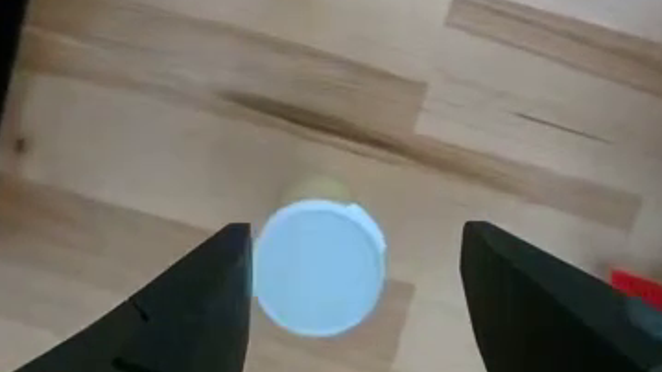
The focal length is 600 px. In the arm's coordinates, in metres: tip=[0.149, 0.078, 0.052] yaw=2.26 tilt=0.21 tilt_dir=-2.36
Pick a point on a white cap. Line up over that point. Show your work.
White cap: pixel (319, 256)
Going straight down, the gripper lands at: (369, 248)
Offset right in the picture ≈ -0.010 m
Offset up in the picture ≈ -0.001 m
Picture right, in the arm's axes = (cos(yaw), sin(yaw)) = (cos(2.26), sin(2.26)) = (-0.636, 0.772)
Picture up, in the arm's axes = (-sin(yaw), cos(yaw)) = (-0.772, -0.636)
Move = offset right × picture right + offset up × picture up = -0.010 × (-0.636, 0.772) + (-0.001) × (-0.772, -0.636) = (0.007, -0.007) m
New position = tip + move = (0.149, 0.078) + (0.007, -0.007) = (0.156, 0.071) m
Distance to move = √(0.007² + (-0.007)²) = 0.010 m
Lined up before moving (within 0.02 m)? 0.010 < 0.02, so yes
